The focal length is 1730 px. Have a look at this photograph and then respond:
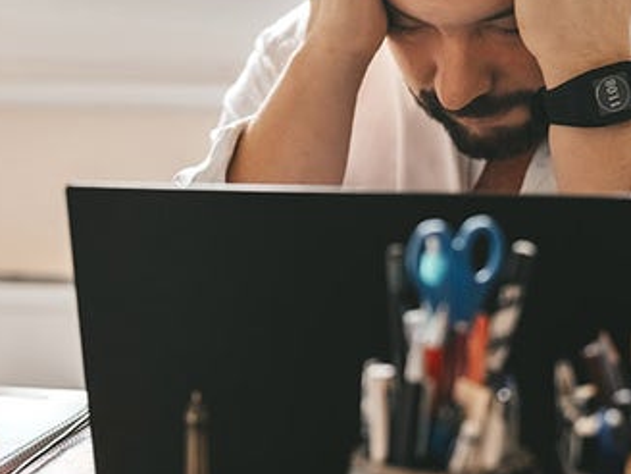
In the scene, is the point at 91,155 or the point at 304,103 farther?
the point at 91,155

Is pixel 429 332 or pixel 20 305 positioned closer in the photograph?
pixel 429 332

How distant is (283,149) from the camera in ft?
5.27

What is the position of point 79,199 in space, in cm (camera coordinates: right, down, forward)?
(-13, -2, 98)

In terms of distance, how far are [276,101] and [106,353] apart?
646 mm

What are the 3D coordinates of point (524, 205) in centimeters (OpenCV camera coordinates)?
(11, -2, 94)

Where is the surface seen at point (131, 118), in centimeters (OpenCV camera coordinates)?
(-25, -16, 238)

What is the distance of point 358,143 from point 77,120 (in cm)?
71

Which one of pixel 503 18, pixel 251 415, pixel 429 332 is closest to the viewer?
pixel 429 332

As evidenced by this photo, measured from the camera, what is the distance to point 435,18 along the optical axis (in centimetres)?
145

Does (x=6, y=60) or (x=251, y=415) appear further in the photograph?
(x=6, y=60)

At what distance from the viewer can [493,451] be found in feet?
2.71

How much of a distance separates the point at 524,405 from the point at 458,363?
0.49 ft

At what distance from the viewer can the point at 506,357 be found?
2.84 feet

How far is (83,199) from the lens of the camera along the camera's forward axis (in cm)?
98

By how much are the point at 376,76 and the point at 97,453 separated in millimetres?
842

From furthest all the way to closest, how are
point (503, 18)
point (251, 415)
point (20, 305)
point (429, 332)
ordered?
1. point (20, 305)
2. point (503, 18)
3. point (251, 415)
4. point (429, 332)

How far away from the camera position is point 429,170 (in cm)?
177

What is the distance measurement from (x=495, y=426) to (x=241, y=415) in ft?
0.70

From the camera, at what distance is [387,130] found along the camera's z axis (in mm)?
1789

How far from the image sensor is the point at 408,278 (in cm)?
89

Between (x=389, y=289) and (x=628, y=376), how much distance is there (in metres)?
0.15

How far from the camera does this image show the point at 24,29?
247 centimetres
